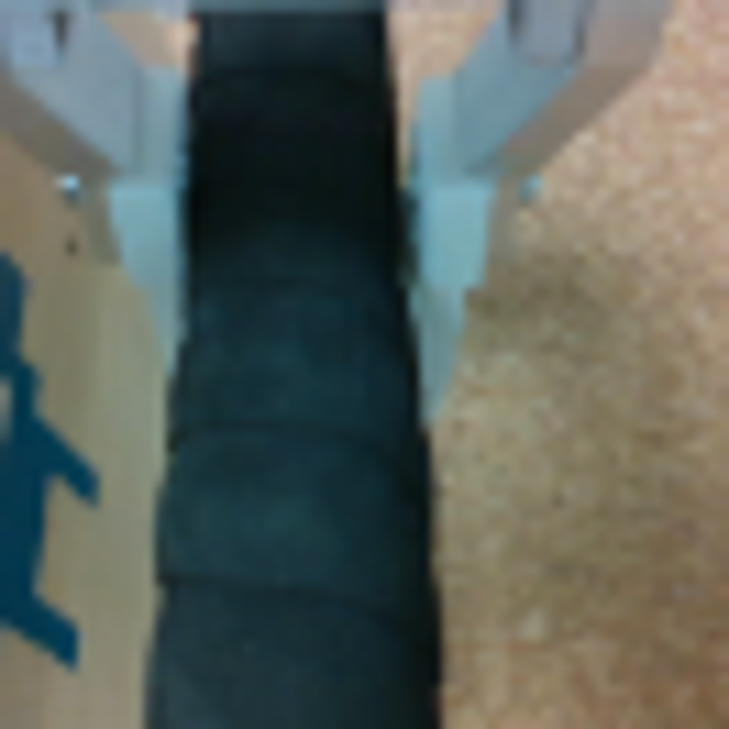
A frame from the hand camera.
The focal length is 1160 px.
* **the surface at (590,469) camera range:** 28.9 cm
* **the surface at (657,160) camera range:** 33.4 cm
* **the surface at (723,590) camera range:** 26.5 cm
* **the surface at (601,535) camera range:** 27.9 cm
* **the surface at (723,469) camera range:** 28.1 cm
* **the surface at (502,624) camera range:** 27.3 cm
